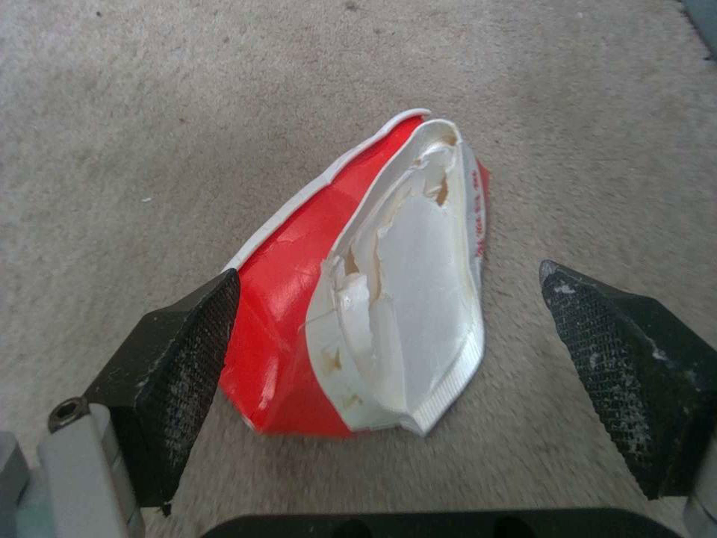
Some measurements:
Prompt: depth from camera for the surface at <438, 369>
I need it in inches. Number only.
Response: 6.0

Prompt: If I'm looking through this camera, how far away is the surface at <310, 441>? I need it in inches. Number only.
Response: 6.3

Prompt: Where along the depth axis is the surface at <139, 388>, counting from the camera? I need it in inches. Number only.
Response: 3.0

